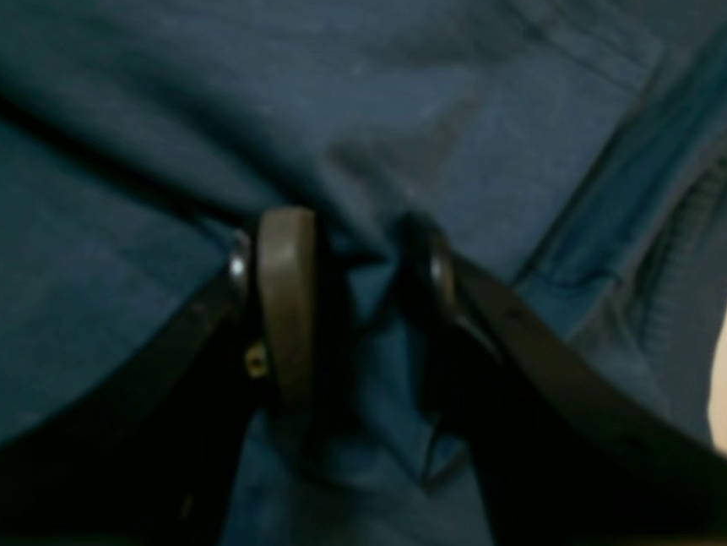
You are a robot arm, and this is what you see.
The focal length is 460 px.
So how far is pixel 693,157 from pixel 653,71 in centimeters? 2.5
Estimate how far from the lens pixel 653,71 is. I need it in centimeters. 11.9
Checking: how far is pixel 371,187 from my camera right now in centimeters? 10.4
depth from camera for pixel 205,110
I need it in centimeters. 9.9
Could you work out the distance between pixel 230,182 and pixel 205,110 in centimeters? 1.6
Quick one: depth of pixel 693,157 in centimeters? 11.4
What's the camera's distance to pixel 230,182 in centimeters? 10.3
